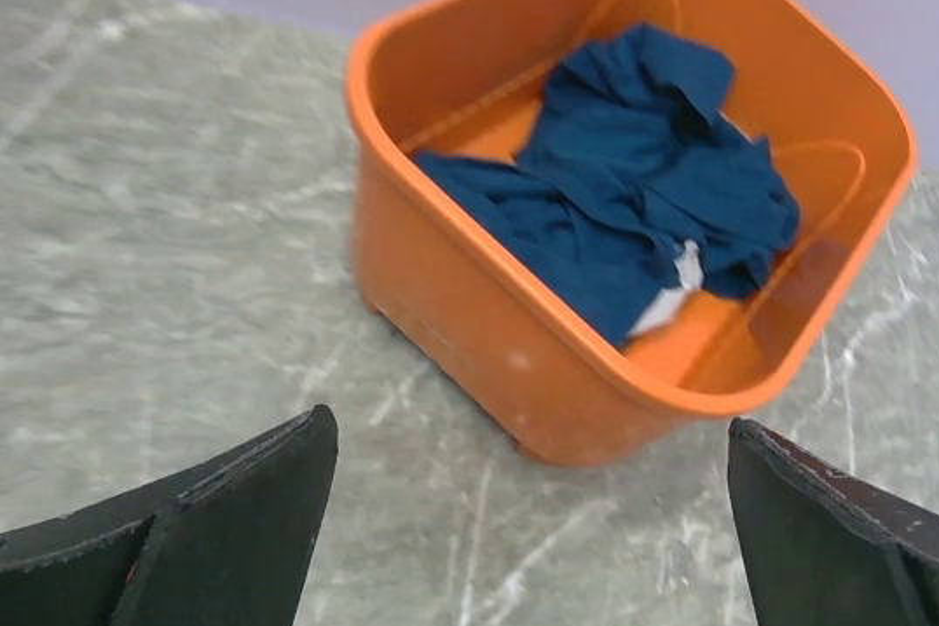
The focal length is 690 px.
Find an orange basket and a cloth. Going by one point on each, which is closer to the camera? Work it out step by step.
Orange basket: at (447, 75), depth ≈ 44.1 cm
Cloth: at (634, 170), depth ≈ 52.8 cm
Compare the depths: 44.1 < 52.8
Answer: orange basket
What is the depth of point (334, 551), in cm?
38.2
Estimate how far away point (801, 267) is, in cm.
49.7
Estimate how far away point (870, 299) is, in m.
0.670
